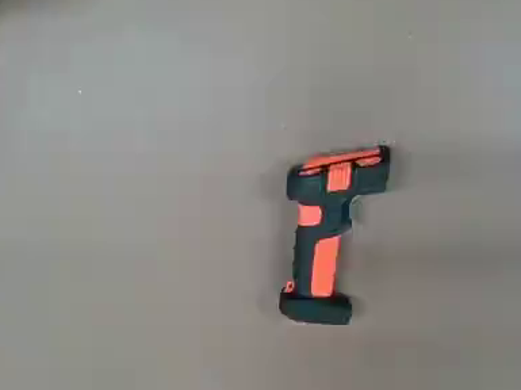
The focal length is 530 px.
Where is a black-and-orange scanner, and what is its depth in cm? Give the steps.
Position in the image: (326, 234)
Edge pixels: (329, 324), (339, 151)
Apparent size = √((339 - 329)² + (324 - 151)²) = 173 px
Real size ≈ 18.5 cm
Depth = focal length × real size / apparent size = 530 × 18.5 / 173 = 56.7 cm
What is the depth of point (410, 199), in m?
0.57
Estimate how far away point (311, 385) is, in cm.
62.2
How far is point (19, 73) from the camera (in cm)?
54.2
